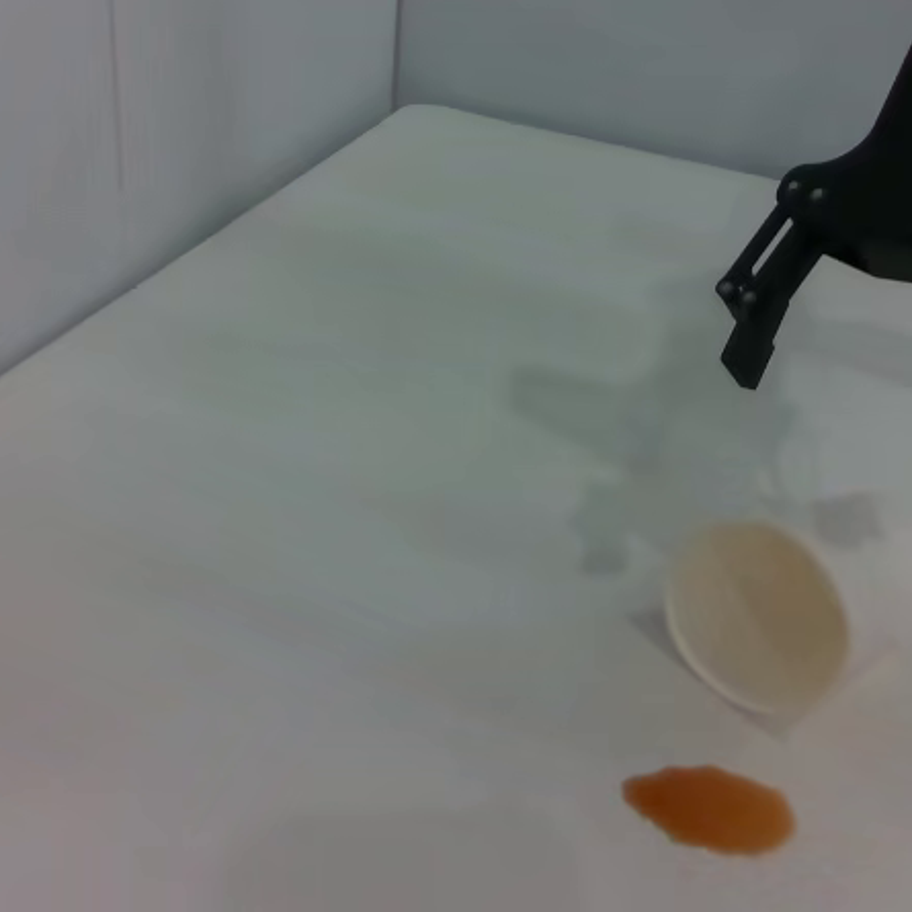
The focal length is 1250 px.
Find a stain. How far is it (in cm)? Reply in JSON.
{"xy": [712, 808], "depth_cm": 39.9}
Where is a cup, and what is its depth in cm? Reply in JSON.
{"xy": [761, 615], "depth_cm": 45.0}
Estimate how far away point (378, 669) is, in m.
0.43
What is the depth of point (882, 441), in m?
0.60
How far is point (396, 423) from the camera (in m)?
0.57
